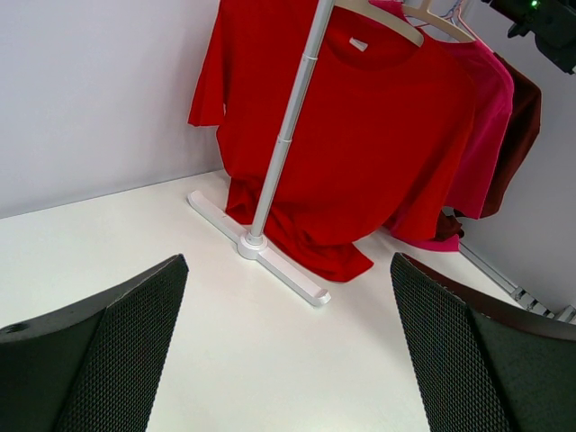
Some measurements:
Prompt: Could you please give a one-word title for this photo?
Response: Clothes

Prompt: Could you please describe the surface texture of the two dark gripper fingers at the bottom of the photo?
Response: The dark gripper fingers have a fine, grid-like texture.

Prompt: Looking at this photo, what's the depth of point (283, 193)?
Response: Approximately 740mm

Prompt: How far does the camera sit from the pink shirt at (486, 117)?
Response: Approximately 588mm

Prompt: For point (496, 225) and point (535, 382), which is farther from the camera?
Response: Point (496, 225)

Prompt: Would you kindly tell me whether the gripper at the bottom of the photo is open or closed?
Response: It is open.

